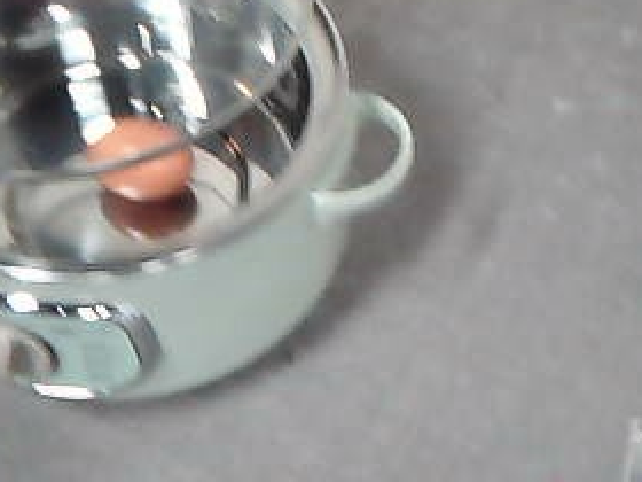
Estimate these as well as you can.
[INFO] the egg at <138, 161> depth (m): 0.49
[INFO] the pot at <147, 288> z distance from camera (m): 0.44
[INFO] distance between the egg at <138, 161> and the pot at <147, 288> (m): 0.08
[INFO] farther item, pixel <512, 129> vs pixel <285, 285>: pixel <512, 129>
